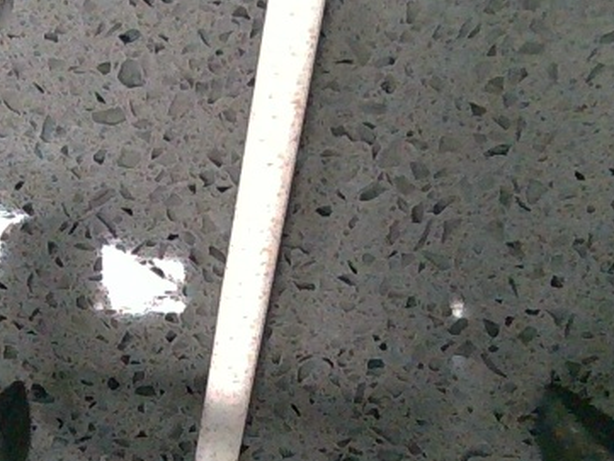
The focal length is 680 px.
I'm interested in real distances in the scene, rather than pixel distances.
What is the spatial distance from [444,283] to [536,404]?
24 millimetres

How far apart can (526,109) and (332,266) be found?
0.107 ft

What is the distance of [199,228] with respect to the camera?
0.094 meters

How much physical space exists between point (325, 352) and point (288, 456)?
18 mm

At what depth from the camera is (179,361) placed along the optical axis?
98 mm

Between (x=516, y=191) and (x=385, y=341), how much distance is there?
27mm

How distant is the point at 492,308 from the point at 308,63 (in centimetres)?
4.3

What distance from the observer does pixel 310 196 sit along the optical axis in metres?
0.093

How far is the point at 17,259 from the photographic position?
9.3cm

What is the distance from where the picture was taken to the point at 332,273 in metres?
0.096

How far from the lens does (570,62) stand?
9.2cm

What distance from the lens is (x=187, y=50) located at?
0.288ft

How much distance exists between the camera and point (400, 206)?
95 millimetres

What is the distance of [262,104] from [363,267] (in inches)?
1.05

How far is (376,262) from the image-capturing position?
0.317 ft

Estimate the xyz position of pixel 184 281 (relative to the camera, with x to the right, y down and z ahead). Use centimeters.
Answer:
(-1.8, 0.7, 9.5)

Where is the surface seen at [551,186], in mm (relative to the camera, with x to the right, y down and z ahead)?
(32, -6, 96)

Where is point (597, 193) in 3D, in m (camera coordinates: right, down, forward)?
(0.039, -0.005, 0.097)
